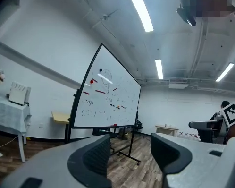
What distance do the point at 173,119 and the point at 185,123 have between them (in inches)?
30.39

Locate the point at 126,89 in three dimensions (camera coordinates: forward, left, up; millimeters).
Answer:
(1224, -156, 79)

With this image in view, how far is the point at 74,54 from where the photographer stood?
1.62 meters

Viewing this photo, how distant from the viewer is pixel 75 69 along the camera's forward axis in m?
1.71

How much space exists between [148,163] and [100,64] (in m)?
2.15

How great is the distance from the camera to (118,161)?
1208mm

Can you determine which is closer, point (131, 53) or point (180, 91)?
point (131, 53)

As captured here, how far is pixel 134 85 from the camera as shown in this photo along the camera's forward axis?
144.0cm

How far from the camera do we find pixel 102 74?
32.74 inches

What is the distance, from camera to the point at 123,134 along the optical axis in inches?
112.77

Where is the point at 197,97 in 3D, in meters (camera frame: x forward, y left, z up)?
(2.546, -4.543, -0.122)

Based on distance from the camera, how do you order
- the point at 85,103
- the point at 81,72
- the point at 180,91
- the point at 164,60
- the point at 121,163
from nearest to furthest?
1. the point at 85,103
2. the point at 121,163
3. the point at 81,72
4. the point at 164,60
5. the point at 180,91

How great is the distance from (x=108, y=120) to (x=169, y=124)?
13.095ft

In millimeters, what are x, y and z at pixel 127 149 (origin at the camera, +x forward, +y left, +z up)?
(1789, -244, -1702)

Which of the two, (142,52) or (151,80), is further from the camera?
(151,80)

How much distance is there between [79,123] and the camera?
0.62 metres

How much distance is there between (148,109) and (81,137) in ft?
12.64

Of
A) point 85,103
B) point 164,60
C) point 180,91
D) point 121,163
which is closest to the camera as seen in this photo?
point 85,103

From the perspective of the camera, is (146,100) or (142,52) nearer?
(142,52)

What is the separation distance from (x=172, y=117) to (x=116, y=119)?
3891 millimetres

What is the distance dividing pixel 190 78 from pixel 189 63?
2.573 ft

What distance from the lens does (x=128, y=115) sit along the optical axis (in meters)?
1.27

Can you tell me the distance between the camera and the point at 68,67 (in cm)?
156.2
